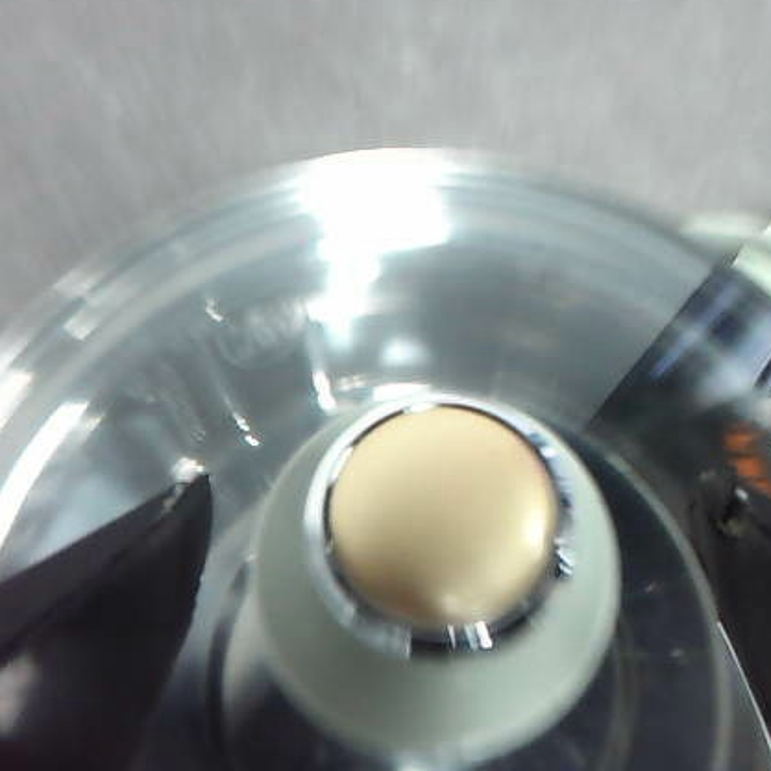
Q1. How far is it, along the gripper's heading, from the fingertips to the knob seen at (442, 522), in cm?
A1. About 0.6 cm.

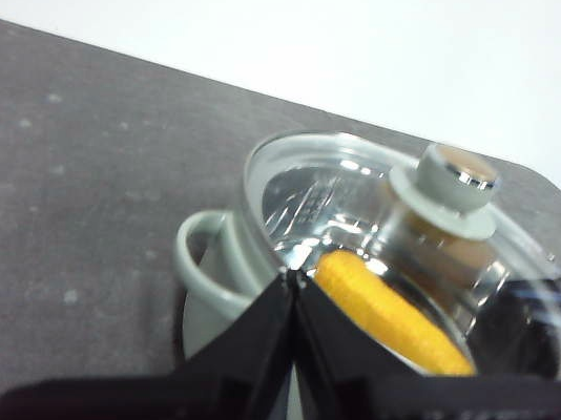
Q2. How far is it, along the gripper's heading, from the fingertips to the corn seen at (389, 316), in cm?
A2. About 15.5 cm.

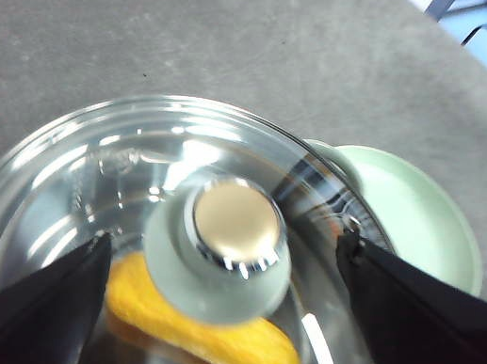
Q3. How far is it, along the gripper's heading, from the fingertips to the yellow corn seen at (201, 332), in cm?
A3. About 9.4 cm.

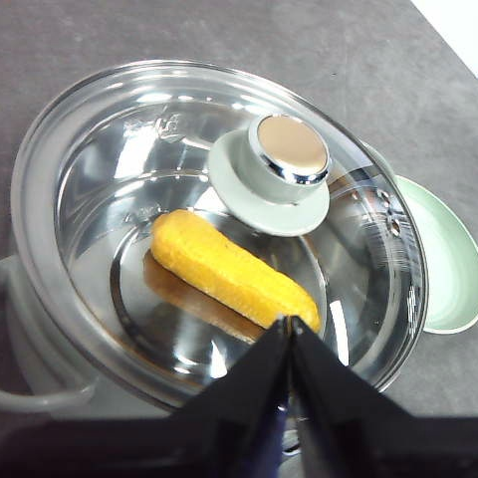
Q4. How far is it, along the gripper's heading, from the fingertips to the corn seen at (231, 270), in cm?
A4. About 16.2 cm.

